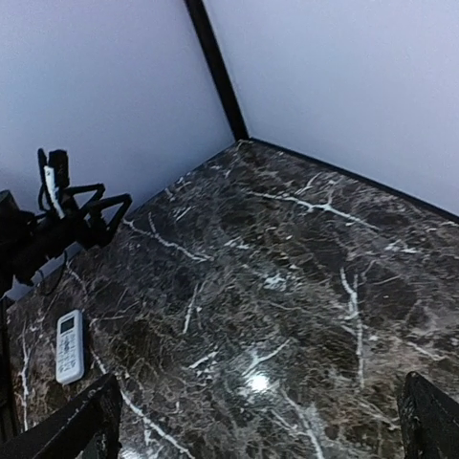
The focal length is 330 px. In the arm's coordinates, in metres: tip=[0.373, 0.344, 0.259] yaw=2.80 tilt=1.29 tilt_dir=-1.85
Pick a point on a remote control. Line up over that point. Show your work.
Remote control: at (69, 359)
Where the gripper would land: below the image
Offset right in the image ≈ -0.347 m
Offset up in the image ≈ 0.140 m
Image right, in the arm's axes = (cos(yaw), sin(yaw)) = (cos(2.80), sin(2.80)) = (-0.942, 0.335)
Image up, in the arm's axes = (-sin(yaw), cos(yaw)) = (-0.335, -0.942)
Move = offset right · image right + offset up · image up = -0.347 · (-0.942, 0.335) + 0.140 · (-0.335, -0.942) = (0.280, -0.248) m
Target = tip + move = (0.373, 0.344) + (0.280, -0.248) = (0.653, 0.096) m
Length of the move = √(0.280² + (-0.248)²) = 0.374 m
Lined up before moving (within 0.02 m)? 0.374 ≥ 0.02, so no
